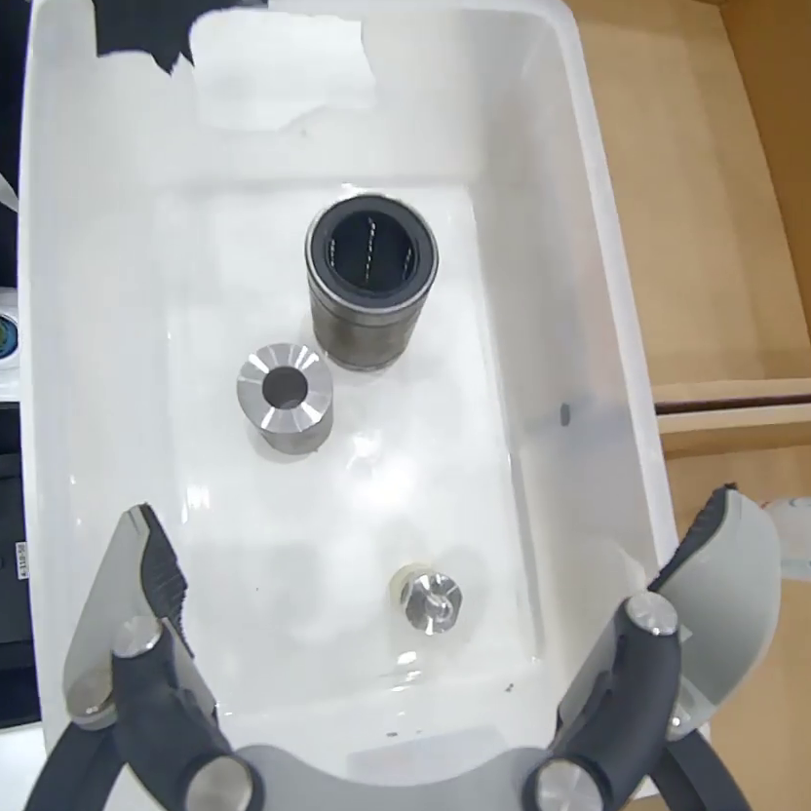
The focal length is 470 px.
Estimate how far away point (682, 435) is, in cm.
20.2
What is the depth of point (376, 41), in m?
0.18
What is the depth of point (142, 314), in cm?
22.6
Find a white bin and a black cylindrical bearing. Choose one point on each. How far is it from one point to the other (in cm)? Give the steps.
White bin: pixel (502, 456), depth ≈ 24.9 cm
Black cylindrical bearing: pixel (372, 256), depth ≈ 20.2 cm
Offset in the image plane ≈ 10.7 cm
Depth offset = 24.9 - 20.2 = 4.7 cm
Straight-line distance = √(offset in the image plane² + depth offset²) = √(10.7² + 4.7²) = 11.7 cm
